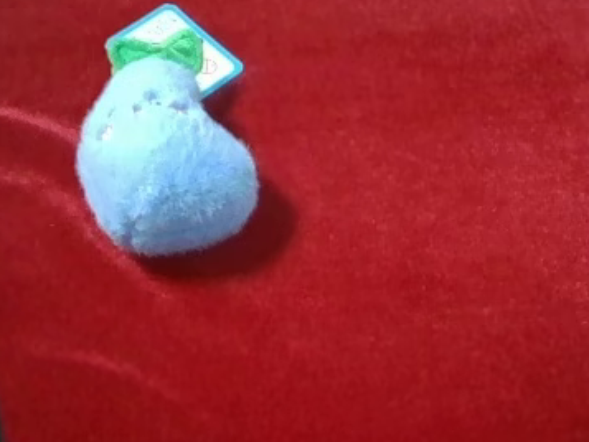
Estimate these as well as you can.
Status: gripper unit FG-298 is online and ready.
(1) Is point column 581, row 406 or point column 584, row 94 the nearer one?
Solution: Point column 581, row 406.
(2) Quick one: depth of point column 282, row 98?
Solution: 46.5 cm, roughly.
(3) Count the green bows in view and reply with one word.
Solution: One
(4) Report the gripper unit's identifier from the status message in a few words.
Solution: FG-298
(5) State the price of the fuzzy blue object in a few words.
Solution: Can't tell from the photo.
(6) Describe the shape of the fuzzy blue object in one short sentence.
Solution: It is rounded and curved, somewhat like a bean.
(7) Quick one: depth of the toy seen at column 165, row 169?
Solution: Roughly 37.4 cm.
